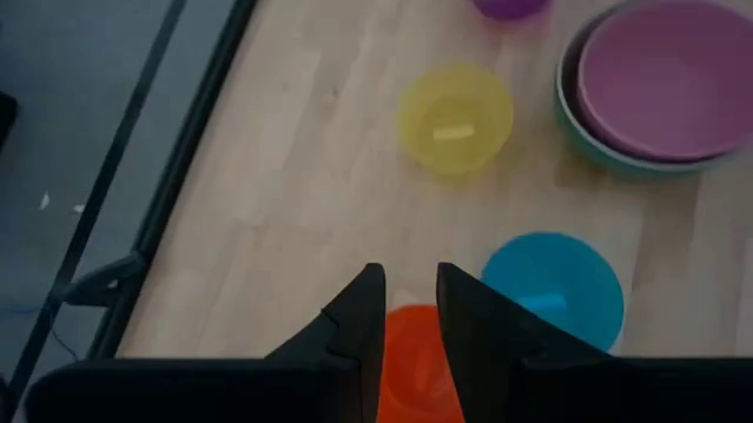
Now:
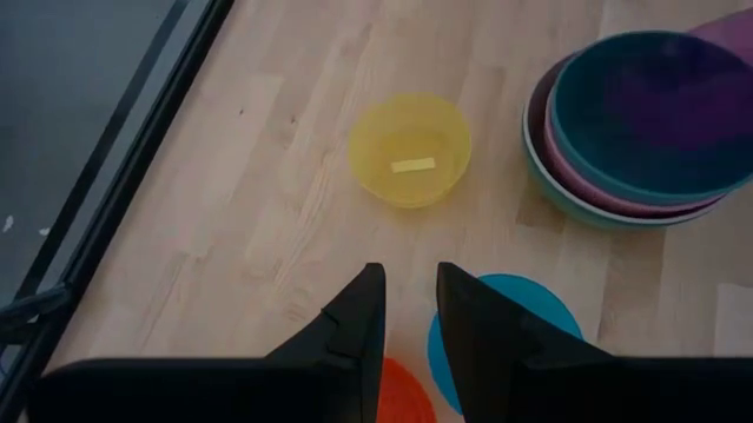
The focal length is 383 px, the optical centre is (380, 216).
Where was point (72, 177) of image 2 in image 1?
[99, 157]
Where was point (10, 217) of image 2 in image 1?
[45, 195]
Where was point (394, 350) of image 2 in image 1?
hidden
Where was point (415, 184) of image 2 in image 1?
[457, 150]
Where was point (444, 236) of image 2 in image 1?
[487, 198]
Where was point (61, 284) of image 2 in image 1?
[134, 252]
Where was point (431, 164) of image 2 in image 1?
[471, 131]
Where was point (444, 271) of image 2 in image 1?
on the gripper
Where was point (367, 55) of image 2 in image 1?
[403, 26]
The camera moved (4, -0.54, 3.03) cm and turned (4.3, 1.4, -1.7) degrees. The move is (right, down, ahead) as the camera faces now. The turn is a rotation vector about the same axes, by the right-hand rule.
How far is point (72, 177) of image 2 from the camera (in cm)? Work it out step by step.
Match in image 1: (99, 157)
Lens distortion: small
Without the rotation = (99, 157) rotated by (-4.3, -1.4, 1.7) degrees = (89, 177)
Disparity in x = 89 − 72 = 17 px
Pixels from centre = 89 − 380 = -291 px
Depth = (focal length × move right − pixels from centre × move ahead) / disparity = (383 × 4 − (-291) × 3.03) / 17 = (1532 − (-881.73)) / 17 = 2413.73 / 17 = 142.0 cm
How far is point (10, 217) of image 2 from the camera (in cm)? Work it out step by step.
Match in image 1: (45, 195)
Lens distortion: small
Without the rotation = (45, 195) rotated by (-4.3, -1.4, 1.7) degrees = (29, 213)
Disparity in x = 29 − 10 = 19 px
Pixels from centre = 29 − 380 = -351 px
Depth = (focal length × move right − pixels from centre × move ahead) / disparity = (383 × 4 − (-351) × 3.03) / 19 = (1532 − (-1063.53)) / 19 = 2595.53 / 19 = 136.6 cm
